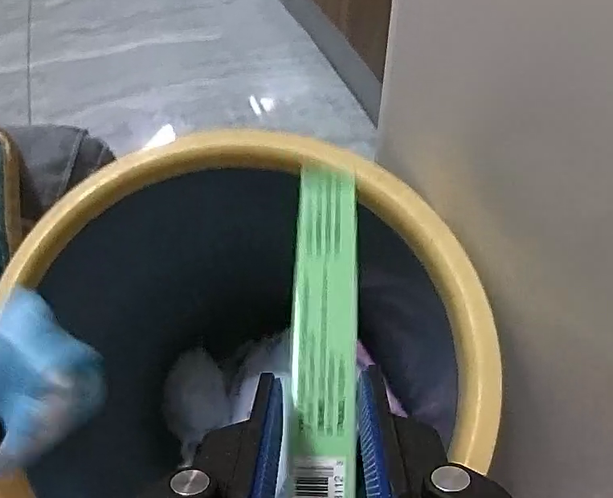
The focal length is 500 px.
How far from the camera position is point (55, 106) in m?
0.676

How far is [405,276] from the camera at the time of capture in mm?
266

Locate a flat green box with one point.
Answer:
(324,329)

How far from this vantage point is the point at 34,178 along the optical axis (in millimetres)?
391

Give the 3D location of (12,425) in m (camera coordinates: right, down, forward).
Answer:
(-0.115, 0.067, 0.159)

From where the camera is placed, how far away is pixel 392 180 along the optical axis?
0.253 meters

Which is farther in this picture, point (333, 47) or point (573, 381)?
point (333, 47)

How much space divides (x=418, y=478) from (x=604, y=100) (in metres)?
0.116

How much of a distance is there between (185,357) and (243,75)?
0.429 m

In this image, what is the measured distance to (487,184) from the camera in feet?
0.664

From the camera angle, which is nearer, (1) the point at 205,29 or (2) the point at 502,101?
(2) the point at 502,101

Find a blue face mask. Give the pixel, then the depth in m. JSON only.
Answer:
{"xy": [27, 377], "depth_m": 0.163}

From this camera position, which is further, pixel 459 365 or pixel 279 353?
pixel 279 353

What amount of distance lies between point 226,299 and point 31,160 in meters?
0.218

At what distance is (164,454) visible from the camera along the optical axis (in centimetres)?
38.5

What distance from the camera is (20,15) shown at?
0.827m

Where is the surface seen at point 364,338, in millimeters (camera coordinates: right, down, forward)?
(43, 67, 363)

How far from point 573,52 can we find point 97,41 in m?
0.818

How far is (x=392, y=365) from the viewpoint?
33.1 centimetres
